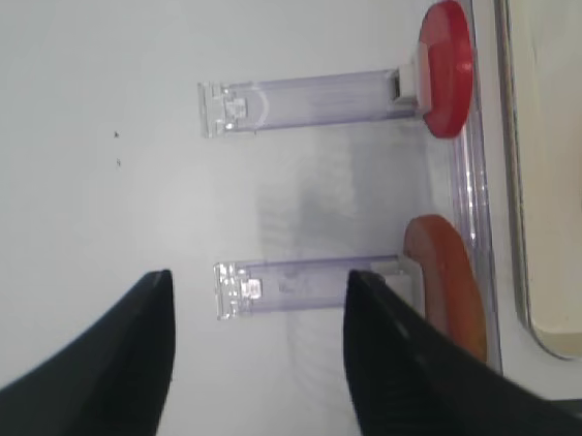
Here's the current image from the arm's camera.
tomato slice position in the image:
x=446, y=66
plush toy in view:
False
